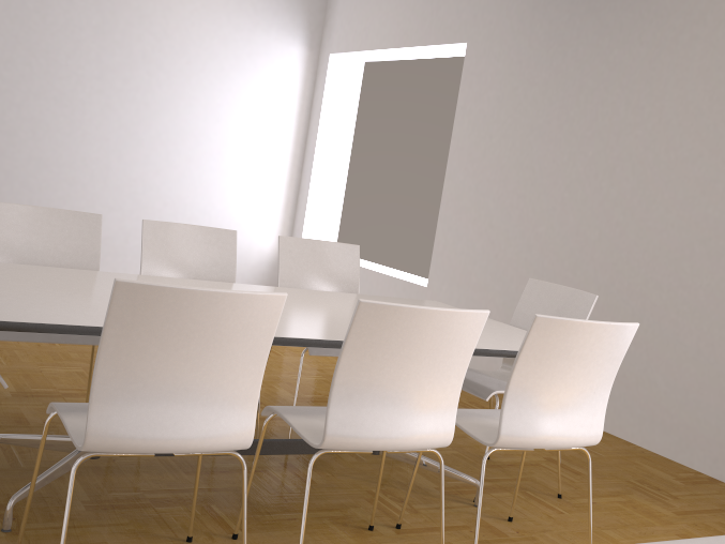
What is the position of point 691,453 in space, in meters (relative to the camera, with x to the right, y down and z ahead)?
(1.80, 1.00, 5.17)

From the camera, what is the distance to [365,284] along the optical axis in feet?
27.4

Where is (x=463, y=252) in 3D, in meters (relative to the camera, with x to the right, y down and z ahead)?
(0.76, -0.15, 7.15)

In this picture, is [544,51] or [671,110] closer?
[671,110]

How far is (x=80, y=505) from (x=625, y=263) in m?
3.62

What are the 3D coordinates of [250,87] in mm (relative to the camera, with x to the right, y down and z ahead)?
(-1090, -1793, 9242)

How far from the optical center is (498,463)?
4.67 metres

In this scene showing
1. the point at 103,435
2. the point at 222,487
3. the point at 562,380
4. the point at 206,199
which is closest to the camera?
the point at 103,435

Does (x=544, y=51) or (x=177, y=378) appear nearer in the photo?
(x=177, y=378)

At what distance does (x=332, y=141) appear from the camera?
31.2 feet

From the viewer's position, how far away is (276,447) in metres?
3.82

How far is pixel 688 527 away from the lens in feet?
13.5

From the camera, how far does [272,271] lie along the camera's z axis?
9.67 metres

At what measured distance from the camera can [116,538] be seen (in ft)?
10.1

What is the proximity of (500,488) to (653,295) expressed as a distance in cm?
185

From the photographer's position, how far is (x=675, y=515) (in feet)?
14.0

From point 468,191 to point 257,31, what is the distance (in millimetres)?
3211

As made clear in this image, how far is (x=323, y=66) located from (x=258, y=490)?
638 centimetres

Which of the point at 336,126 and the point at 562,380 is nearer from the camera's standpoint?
the point at 562,380

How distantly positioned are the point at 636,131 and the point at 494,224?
4.67 ft

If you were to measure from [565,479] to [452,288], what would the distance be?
281 centimetres

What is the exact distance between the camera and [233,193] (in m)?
9.33

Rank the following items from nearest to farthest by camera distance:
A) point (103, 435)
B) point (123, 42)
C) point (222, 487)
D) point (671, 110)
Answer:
point (103, 435), point (222, 487), point (671, 110), point (123, 42)
